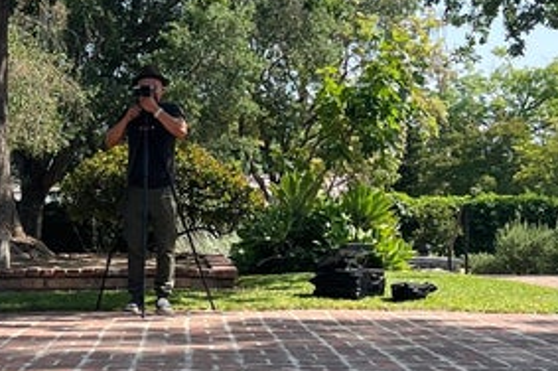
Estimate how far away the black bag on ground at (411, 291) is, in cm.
882.0
